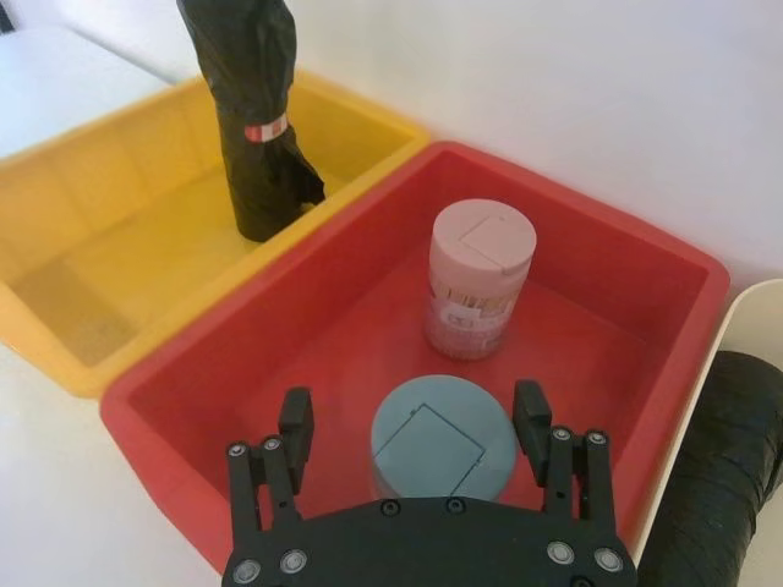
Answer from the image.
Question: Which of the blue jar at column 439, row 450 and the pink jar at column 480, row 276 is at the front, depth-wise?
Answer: the blue jar

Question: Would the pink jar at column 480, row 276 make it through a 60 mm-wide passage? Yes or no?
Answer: yes

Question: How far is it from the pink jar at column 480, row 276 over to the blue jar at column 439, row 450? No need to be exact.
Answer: around 89 mm

